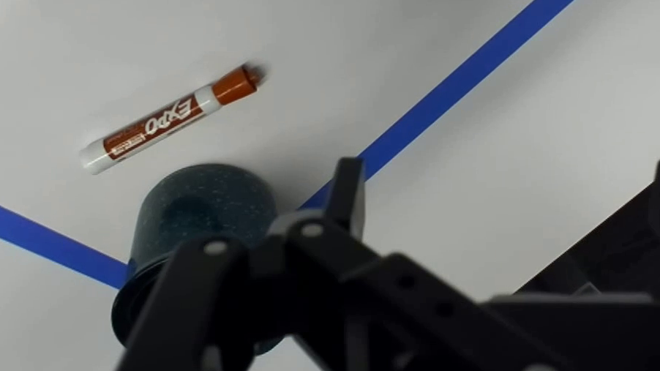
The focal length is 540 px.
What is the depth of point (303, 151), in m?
0.399
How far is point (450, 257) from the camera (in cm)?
50.9
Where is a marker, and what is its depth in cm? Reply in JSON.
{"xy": [143, 132], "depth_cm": 34.2}
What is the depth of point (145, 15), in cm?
31.8
